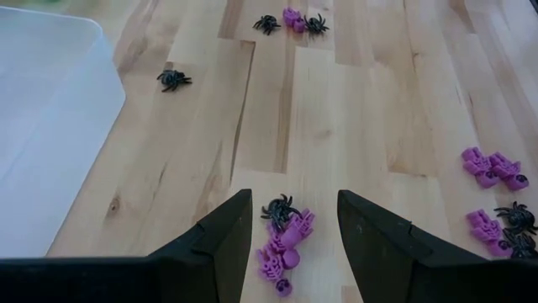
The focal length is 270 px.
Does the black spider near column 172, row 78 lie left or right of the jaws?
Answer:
Left.
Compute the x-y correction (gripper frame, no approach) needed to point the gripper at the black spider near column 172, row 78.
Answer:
Left by 4.2 inches, up by 1.3 inches.
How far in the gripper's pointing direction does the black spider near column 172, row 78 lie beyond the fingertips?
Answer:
About 6.8 inches.
